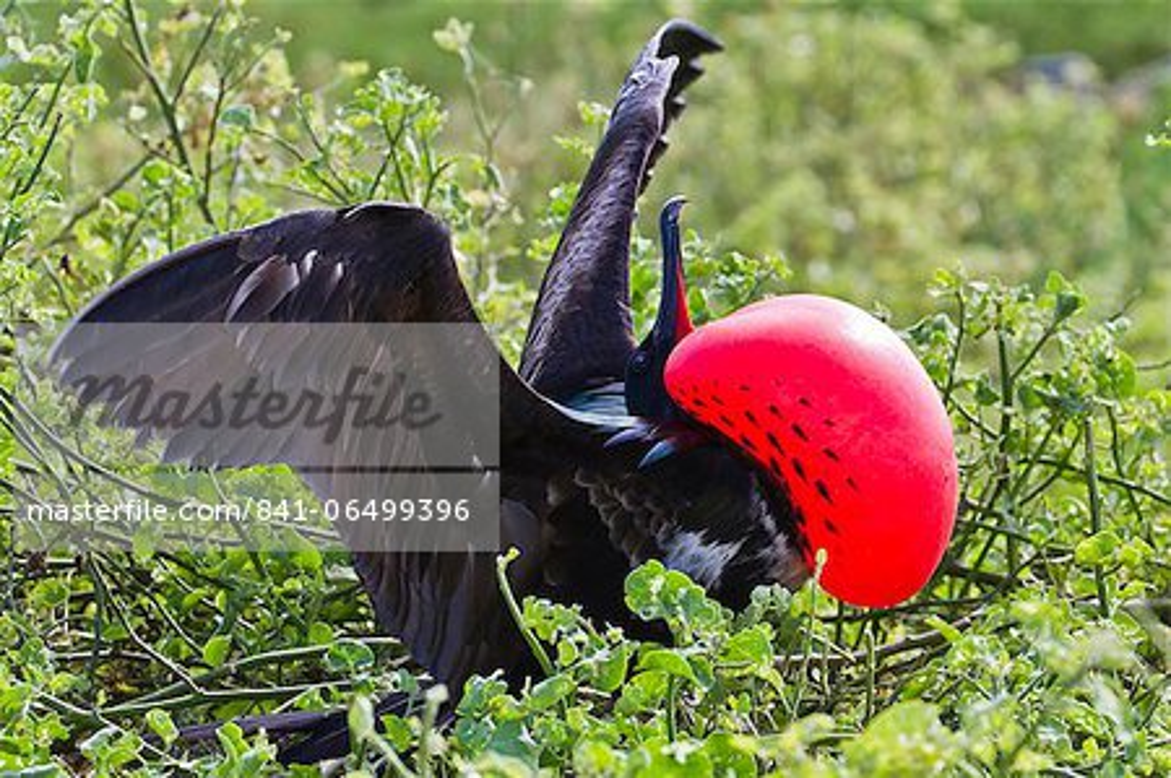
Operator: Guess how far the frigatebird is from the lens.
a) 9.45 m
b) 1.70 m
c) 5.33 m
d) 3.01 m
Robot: d) 3.01 m
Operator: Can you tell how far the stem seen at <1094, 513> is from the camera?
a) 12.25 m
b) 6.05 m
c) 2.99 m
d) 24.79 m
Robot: c) 2.99 m
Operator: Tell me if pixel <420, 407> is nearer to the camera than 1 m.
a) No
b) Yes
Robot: a) No
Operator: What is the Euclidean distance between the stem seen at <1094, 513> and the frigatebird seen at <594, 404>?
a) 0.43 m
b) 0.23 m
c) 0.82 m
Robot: a) 0.43 m
